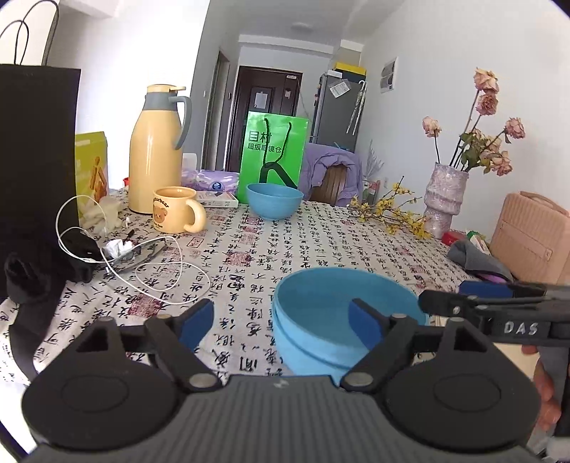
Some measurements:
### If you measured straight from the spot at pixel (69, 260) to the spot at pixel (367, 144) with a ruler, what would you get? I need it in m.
It comes to 2.80 m.

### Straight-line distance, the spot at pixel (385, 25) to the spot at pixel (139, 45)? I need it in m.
Looks like 2.75 m.

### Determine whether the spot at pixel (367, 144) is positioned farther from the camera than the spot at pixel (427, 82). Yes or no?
Yes

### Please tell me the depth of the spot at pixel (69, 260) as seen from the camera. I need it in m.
0.29 m, roughly.

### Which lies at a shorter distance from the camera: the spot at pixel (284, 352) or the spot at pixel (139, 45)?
The spot at pixel (284, 352) sits closer.

